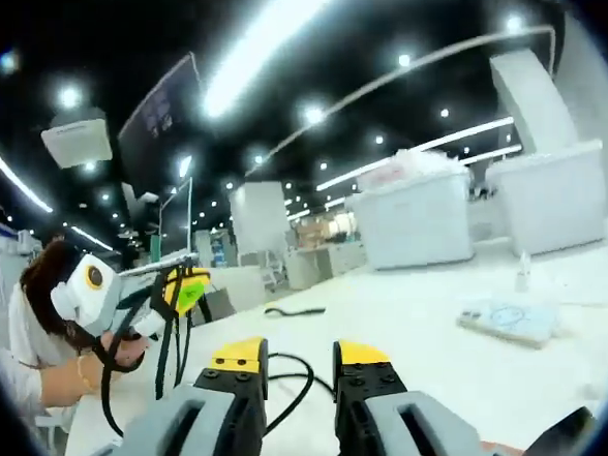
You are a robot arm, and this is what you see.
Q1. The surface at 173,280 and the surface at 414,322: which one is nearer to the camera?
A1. surface at 173,280

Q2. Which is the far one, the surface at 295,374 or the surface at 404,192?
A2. surface at 404,192

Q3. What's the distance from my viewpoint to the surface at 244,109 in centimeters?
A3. 277.6

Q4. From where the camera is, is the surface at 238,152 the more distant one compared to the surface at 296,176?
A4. No

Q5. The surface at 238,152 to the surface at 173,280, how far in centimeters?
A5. 416.1

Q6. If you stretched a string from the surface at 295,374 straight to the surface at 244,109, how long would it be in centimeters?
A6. 330.9

